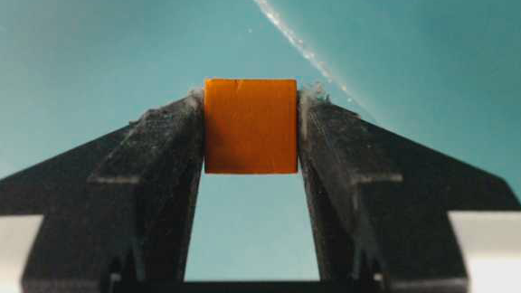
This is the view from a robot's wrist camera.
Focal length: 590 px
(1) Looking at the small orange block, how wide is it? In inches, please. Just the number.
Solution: 0.9
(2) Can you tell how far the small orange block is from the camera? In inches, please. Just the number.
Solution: 5.5
